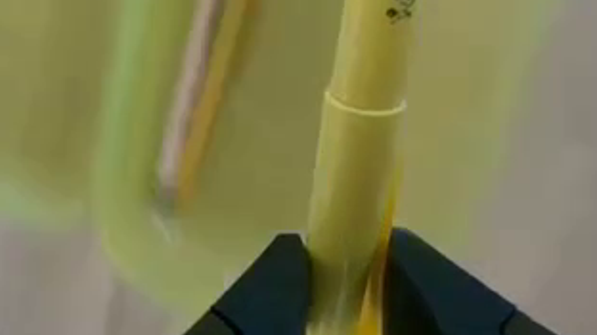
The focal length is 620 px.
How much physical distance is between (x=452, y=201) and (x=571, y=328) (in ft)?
0.227

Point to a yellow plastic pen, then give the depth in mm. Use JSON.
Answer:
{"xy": [379, 29], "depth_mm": 81}

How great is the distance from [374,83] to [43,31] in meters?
0.224

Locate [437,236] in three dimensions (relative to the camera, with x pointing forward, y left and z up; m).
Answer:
(0.256, -0.056, -0.028)

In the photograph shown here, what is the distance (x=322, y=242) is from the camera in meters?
0.095

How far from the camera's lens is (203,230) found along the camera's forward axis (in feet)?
0.887

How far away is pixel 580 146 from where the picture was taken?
237mm

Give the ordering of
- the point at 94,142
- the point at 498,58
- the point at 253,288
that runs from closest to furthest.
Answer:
the point at 253,288, the point at 498,58, the point at 94,142

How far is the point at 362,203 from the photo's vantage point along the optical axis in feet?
0.300

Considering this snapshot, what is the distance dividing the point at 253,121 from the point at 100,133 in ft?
0.230

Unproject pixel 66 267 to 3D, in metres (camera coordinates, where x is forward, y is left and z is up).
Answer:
(0.293, 0.112, -0.048)

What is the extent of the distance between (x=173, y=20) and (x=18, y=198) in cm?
11.8

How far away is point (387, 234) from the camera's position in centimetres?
10.0

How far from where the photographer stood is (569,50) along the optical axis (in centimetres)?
23.0

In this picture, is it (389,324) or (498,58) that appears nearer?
(389,324)

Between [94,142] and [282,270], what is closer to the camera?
[282,270]

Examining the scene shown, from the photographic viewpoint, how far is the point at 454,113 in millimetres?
243

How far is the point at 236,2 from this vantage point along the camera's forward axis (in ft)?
0.799
